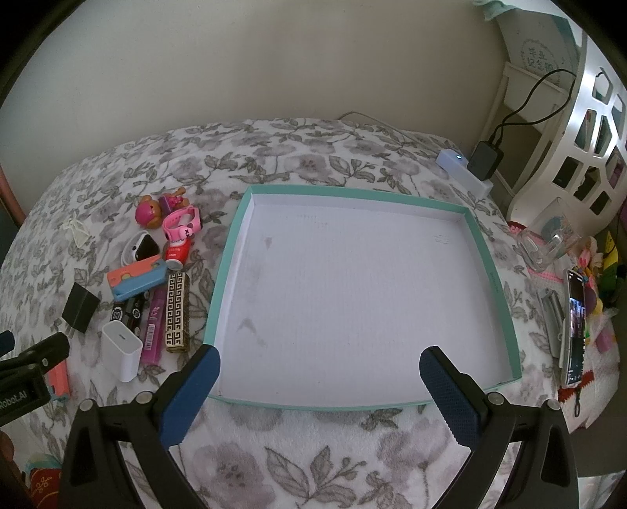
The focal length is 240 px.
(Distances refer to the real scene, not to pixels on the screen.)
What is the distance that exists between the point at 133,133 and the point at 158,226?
1.574 feet

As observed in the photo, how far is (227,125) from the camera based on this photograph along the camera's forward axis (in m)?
0.434

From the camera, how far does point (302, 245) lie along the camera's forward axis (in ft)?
0.856

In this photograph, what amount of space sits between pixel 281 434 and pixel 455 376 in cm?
15.2

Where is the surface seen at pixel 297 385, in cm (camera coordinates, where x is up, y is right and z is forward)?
(-9.1, -1.7, 18.7)

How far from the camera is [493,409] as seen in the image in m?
0.054

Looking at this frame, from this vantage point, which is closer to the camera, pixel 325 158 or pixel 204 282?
pixel 204 282

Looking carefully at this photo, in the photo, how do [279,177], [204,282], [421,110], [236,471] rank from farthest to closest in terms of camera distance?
[421,110] → [279,177] → [204,282] → [236,471]

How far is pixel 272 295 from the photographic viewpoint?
9.00 inches

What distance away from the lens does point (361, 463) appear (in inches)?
5.99

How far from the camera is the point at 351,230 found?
0.276 metres

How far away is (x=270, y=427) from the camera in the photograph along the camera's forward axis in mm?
167

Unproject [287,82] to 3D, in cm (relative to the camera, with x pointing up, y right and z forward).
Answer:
(42.9, -6.7, 40.4)

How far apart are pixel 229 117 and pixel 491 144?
56.0cm

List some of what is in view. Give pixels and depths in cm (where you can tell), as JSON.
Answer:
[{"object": "floral bed cover", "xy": [314, 450], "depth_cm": 15.8}, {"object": "phone", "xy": [574, 325]}]

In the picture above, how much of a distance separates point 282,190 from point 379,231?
126 millimetres

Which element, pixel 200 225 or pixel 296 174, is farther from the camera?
pixel 296 174

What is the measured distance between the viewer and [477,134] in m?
0.459
